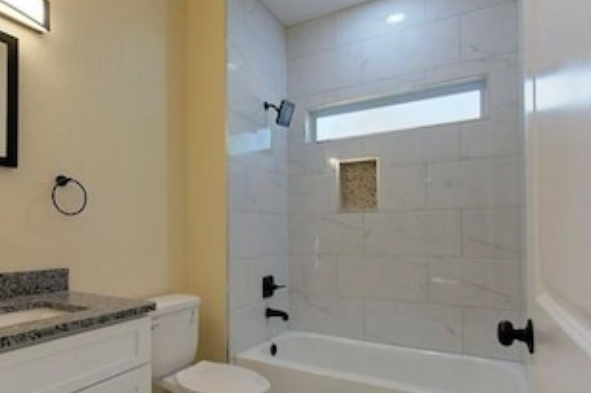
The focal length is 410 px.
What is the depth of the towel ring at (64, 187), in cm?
167.0
